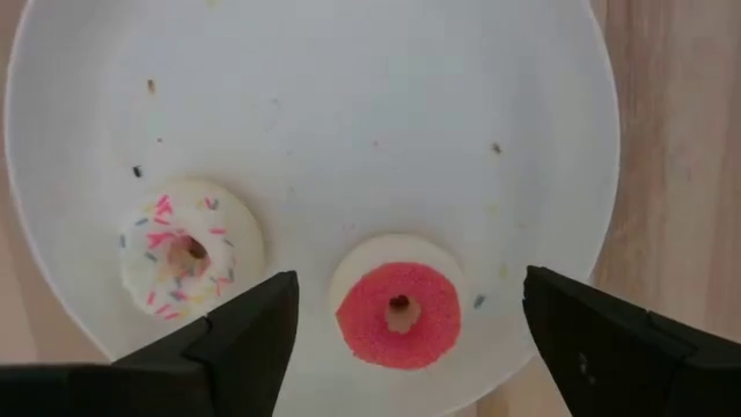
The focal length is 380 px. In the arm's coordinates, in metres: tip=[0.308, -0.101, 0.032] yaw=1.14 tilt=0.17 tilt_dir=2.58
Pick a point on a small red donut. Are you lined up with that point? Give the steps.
Small red donut: at (398, 315)
Spot straight below the gripper: (404, 266)
Gap right in the picture ≈ -0.001 m
Gap up in the picture ≈ -0.018 m
Picture right, in the arm's axes = (cos(yaw), sin(yaw)) = (cos(1.14), sin(1.14)) = (0.418, 0.909)
Picture up, in the arm's axes = (-sin(yaw), cos(yaw)) = (-0.909, 0.418)
Move = gap right * picture right + gap up * picture up = -0.001 * (0.418, 0.909) + (-0.018) * (-0.909, 0.418) = (0.016, -0.008) m
Target = tip + move = (0.308, -0.101) + (0.016, -0.008) = (0.324, -0.109) m
Length of the move = sqrt(0.016^2 + (-0.008)^2) = 0.018 m
Lined up (within 0.02 m)? 0.018 < 0.02, so yes
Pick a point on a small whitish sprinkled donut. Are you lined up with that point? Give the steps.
Small whitish sprinkled donut: at (181, 246)
Spot straight below the gripper: (404, 266)
Gap right in the picture ≈ -0.075 m
Gap up in the picture ≈ 0.004 m
Picture right, in the arm's axes = (cos(yaw), sin(yaw)) = (cos(1.14), sin(1.14)) = (0.418, 0.909)
Picture up, in the arm's axes = (-sin(yaw), cos(yaw)) = (-0.909, 0.418)
Move = gap right * picture right + gap up * picture up = -0.075 * (0.418, 0.909) + 0.004 * (-0.909, 0.418) = (-0.035, -0.067) m
Target = tip + move = (0.308, -0.101) + (-0.035, -0.067) = (0.273, -0.168) m
Length of the move = sqrt((-0.035)^2 + (-0.067)^2) = 0.076 m
Lined up (within 0.02 m)? 0.076 >= 0.02, so no
